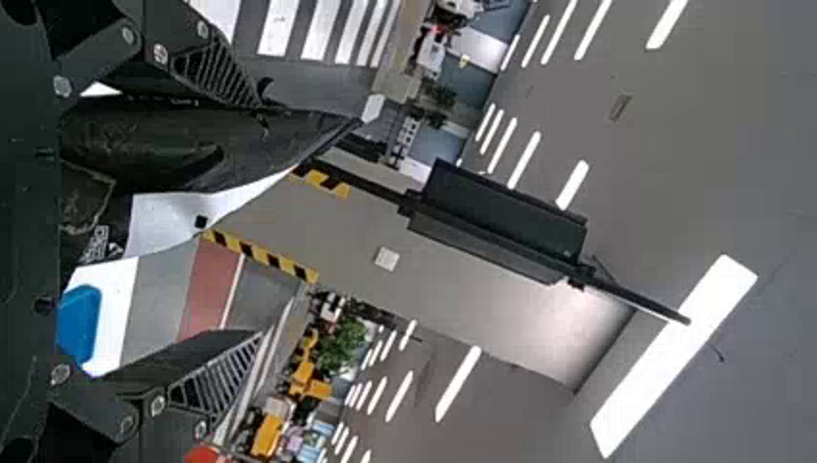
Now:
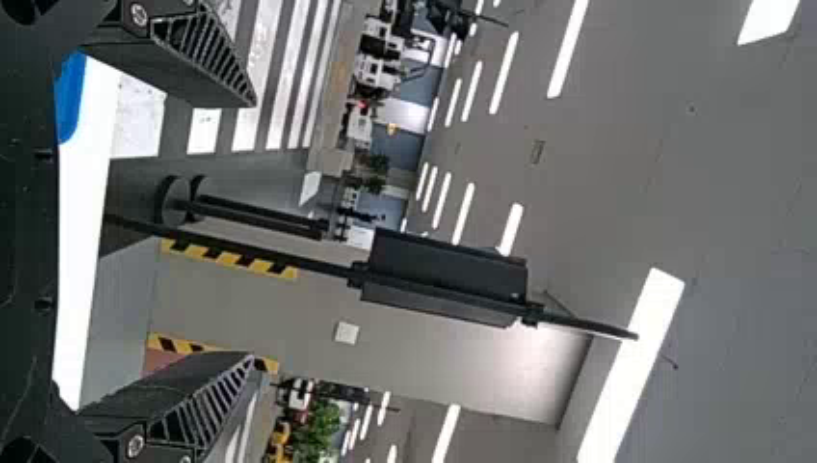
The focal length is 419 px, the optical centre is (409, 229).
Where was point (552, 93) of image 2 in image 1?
[652, 44]
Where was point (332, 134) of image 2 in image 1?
[402, 57]
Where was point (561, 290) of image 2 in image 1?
[612, 257]
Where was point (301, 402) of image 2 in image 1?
[332, 314]
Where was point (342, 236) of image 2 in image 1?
[394, 165]
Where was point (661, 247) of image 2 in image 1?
[740, 234]
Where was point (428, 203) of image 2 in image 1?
[487, 146]
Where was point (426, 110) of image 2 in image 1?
[504, 47]
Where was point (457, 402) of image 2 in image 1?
[480, 345]
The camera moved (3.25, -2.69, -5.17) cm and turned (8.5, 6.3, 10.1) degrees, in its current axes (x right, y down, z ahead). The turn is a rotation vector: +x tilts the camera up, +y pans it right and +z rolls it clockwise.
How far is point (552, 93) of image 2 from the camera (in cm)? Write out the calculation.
Same point in image 1: (652, 44)
Lens distortion: small
Corrected for the turn = (652, 44) rotated by (-8.5, -6.3, -10.1) degrees = (556, 90)
Shift in x = 556 - 552 = 4 px, too small to triangulate
Estimated depth ≈ 407.6 cm
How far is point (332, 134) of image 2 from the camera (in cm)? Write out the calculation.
Same point in image 1: (402, 57)
Lens distortion: small
Corrected for the turn = (402, 57) rotated by (-8.5, -6.3, -10.1) degrees = (333, 132)
Shift in y = 132 - 134 = -2 px, too small to triangulate
Estimated depth ≈ 573.5 cm
